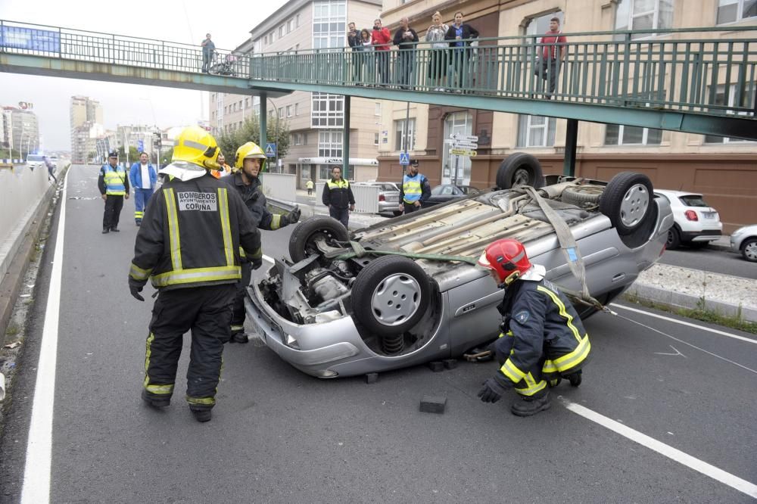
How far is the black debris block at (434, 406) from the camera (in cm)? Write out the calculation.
Endpoints: (419, 403), (446, 405)
Real span ~ 18.5 cm
Span in pixels = sqrt((446 - 419)**2 + (405 - 403)**2) = 27 px
Focal length ~ 550 px
Depth = focal length * real span / span in pixels = 550 * 18.5 / 27 = 376.9 cm
